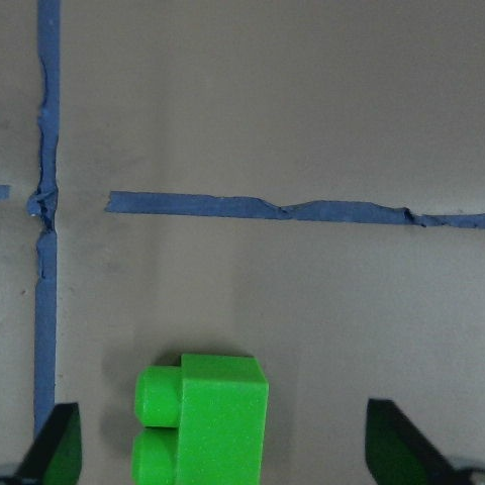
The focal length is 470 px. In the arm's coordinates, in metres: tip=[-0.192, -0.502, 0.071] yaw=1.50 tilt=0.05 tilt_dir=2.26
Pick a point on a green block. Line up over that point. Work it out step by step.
Green block: pixel (202, 408)
Going straight down, the gripper lands at: (207, 360)
Offset right in the picture ≈ -0.004 m
Offset up in the picture ≈ -0.017 m
Picture right, in the arm's axes = (cos(yaw), sin(yaw)) = (cos(1.50), sin(1.50)) = (0.071, 0.997)
Picture up, in the arm's axes = (-sin(yaw), cos(yaw)) = (-0.997, 0.071)
Move = offset right · picture right + offset up · picture up = -0.004 · (0.071, 0.997) + (-0.017) · (-0.997, 0.071) = (0.017, -0.005) m
Goal = tip + move = (-0.192, -0.502) + (0.017, -0.005) = (-0.175, -0.507) m
Length of the move = √(0.017² + (-0.005)²) = 0.018 m
Lined up to begin with (within 0.02 m)? 0.018 < 0.02, so yes
